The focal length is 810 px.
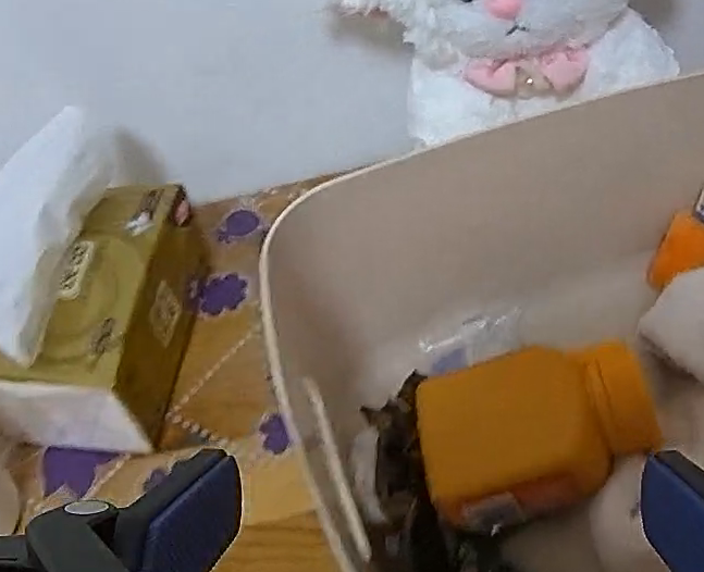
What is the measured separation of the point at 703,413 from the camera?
27.1cm

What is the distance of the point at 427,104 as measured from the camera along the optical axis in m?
0.374

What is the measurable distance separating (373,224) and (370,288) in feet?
0.114

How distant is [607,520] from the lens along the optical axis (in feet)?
0.821

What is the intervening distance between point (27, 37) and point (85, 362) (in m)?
0.187

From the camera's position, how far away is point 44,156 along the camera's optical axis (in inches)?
15.26

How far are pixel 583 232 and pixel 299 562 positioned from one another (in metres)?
0.203

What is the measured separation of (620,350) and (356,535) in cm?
11.0

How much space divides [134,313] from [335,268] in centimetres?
10.5

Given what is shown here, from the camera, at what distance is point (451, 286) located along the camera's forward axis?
1.247 ft

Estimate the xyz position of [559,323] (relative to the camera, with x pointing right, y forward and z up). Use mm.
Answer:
(101, 390, -18)

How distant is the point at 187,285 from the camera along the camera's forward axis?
447 millimetres

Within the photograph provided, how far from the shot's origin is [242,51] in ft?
1.458

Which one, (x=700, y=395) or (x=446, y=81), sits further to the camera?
(x=446, y=81)

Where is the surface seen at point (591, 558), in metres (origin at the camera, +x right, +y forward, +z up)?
(0.080, 0.261, -0.094)

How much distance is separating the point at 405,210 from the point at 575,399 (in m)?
0.119

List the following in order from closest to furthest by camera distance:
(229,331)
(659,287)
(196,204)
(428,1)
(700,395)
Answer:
(700,395), (428,1), (659,287), (229,331), (196,204)

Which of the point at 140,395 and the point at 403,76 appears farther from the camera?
the point at 403,76

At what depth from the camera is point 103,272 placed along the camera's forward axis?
39.5 centimetres

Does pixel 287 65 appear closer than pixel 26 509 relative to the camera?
No

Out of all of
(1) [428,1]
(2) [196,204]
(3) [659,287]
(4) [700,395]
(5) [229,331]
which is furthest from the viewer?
(2) [196,204]

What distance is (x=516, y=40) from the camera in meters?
0.335

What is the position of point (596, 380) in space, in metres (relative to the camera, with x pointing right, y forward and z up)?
(0.082, 0.265, -0.032)
